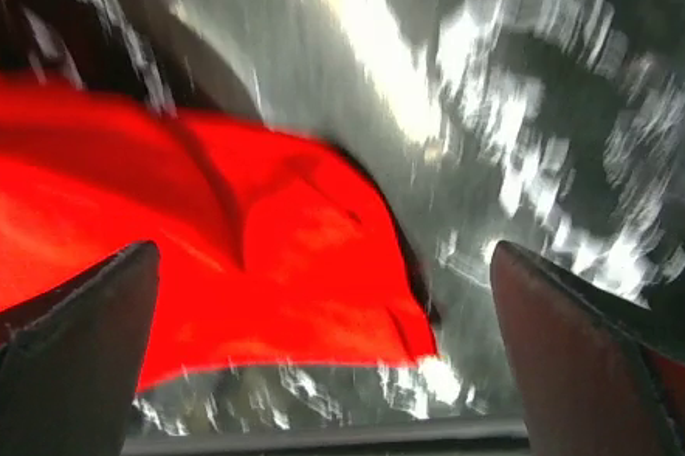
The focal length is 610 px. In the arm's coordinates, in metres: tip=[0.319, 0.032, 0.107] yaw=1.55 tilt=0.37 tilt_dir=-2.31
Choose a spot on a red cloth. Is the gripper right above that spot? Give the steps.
Red cloth: pixel (256, 289)
Where the gripper would land: (398, 80)
Offset right in the picture ≈ -0.057 m
Offset up in the picture ≈ -0.104 m
Picture right, in the arm's axes = (cos(yaw), sin(yaw)) = (cos(1.55), sin(1.55)) = (0.021, 1.000)
Picture up, in the arm's axes = (-sin(yaw), cos(yaw)) = (-1.000, 0.021)
Move = offset right × picture right + offset up × picture up = -0.057 × (0.021, 1.000) + (-0.104) × (-1.000, 0.021) = (0.103, -0.059) m
Goal = tip + move = (0.319, 0.032) + (0.103, -0.059) = (0.422, -0.027) m
Length of the move = √(0.103² + (-0.059)²) = 0.119 m
Lined up (within 0.02 m)? 0.119 ≥ 0.02, so no
